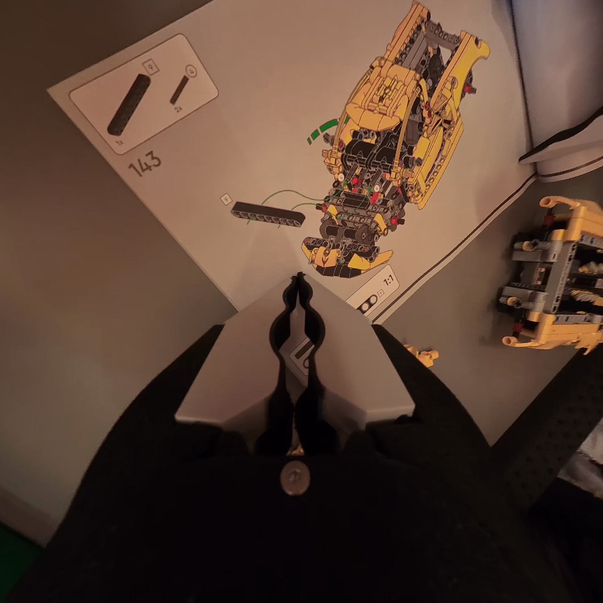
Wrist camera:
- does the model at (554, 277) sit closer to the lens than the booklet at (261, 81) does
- no
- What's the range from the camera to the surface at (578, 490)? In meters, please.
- 0.326 meters
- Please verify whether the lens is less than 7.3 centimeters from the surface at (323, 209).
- no
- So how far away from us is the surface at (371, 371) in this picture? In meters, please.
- 0.077 meters
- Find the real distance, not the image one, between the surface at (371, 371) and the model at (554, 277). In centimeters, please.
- 21.3 centimeters
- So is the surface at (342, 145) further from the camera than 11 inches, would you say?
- no
